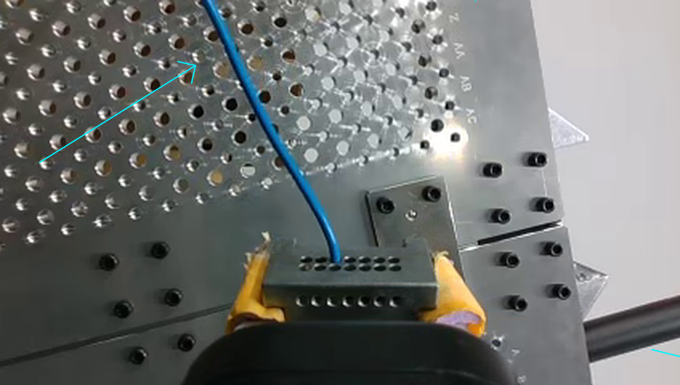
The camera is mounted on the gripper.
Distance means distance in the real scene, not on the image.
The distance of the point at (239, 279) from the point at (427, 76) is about seventeen centimetres.
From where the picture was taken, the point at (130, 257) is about twenty-nine centimetres away.
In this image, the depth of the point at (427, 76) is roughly thirty centimetres.
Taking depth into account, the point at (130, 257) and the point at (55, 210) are five centimetres apart.
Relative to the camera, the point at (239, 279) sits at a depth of thirty centimetres.
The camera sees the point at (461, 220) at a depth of thirty-one centimetres.
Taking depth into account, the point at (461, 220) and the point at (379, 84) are ten centimetres apart.
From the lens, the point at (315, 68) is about twenty-nine centimetres away.
